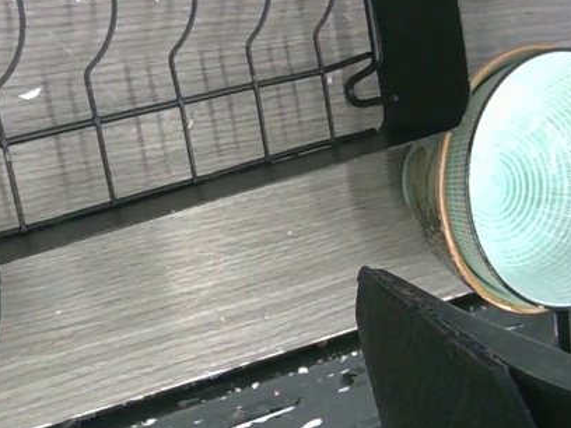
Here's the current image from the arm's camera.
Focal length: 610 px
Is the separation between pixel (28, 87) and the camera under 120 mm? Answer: no
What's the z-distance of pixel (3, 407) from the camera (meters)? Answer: 0.231 m
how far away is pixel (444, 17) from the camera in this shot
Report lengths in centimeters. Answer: 26.1 cm
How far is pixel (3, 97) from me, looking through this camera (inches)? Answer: 8.8 in
